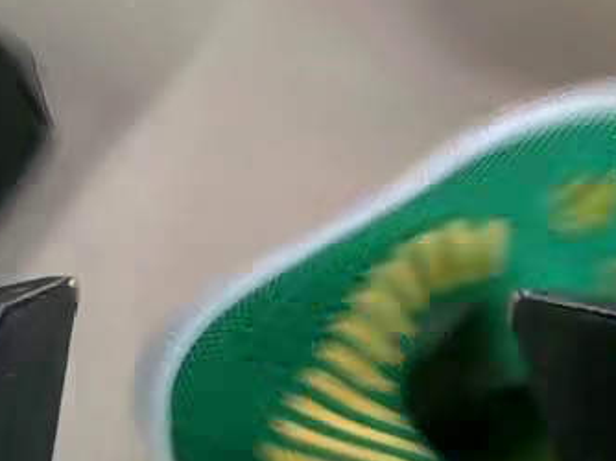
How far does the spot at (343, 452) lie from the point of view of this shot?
Its depth is about 12 centimeters.
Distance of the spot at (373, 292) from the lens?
About 12 centimeters from the camera.
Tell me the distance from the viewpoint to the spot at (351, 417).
Maybe 12 centimeters.
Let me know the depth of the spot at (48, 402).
Estimated at 8 centimeters.
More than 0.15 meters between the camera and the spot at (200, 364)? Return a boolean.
false
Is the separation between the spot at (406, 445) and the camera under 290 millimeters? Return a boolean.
true
